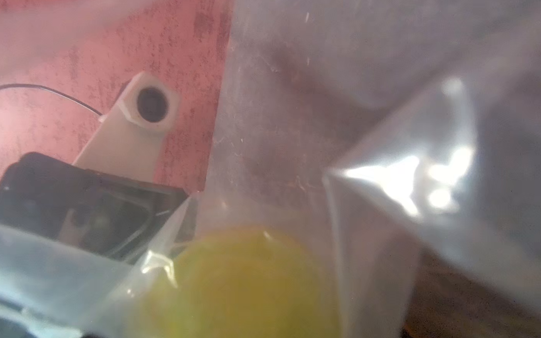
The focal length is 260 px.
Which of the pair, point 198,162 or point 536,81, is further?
point 198,162

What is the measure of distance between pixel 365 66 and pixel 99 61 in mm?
427

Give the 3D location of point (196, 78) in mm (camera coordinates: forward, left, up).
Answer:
(450, 134, 152)

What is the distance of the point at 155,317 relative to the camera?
70mm

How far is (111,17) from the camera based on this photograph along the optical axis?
364 mm

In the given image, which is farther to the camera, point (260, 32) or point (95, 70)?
point (95, 70)

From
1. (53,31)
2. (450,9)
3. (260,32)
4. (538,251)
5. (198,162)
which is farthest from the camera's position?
(198,162)

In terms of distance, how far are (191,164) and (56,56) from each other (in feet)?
0.909

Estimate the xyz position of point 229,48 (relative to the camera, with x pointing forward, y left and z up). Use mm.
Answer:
(371, 63, 166)

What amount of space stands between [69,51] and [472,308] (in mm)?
506

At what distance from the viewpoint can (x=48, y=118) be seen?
15.54 inches

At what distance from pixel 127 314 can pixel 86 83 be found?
0.444 m

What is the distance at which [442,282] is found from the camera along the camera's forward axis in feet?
0.289

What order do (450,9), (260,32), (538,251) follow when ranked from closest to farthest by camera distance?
(538,251), (450,9), (260,32)

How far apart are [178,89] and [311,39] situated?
1.135ft

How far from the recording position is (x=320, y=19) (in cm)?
15.7

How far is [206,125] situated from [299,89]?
35.5 cm

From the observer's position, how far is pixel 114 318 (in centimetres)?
7.4

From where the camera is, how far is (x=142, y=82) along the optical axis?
0.165 meters

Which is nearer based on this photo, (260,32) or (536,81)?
(536,81)

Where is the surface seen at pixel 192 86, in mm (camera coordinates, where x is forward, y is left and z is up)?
(454, 143, 140)

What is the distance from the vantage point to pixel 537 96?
70 mm

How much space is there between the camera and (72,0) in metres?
0.338
